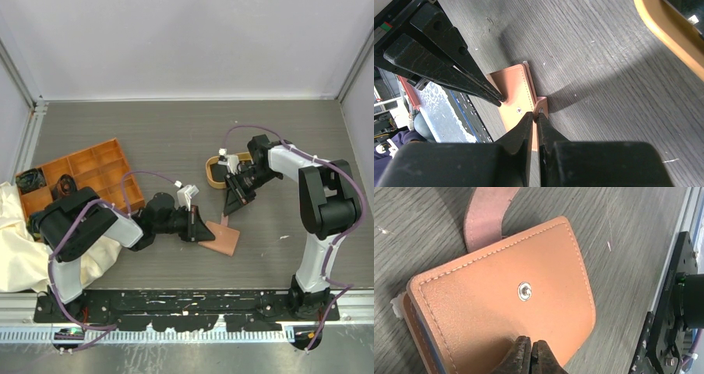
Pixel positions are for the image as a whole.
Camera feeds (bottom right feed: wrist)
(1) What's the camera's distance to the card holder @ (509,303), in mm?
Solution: 144 millimeters
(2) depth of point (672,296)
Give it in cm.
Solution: 35.8 centimeters
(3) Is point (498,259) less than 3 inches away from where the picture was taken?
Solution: No
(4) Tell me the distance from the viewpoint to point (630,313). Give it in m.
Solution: 0.292 meters
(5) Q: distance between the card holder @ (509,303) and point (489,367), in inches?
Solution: 1.1 inches
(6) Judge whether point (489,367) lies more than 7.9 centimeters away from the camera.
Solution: Yes
